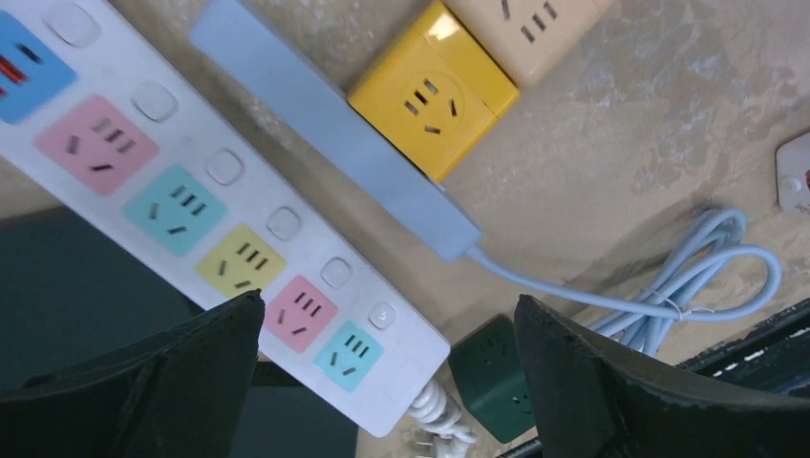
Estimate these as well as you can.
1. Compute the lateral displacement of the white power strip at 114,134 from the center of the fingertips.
12.8 cm to the left
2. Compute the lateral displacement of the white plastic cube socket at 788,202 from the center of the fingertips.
28.4 cm to the right
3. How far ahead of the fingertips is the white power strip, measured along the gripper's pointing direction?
~7.8 cm
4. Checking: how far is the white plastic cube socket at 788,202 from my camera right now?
~29.6 cm
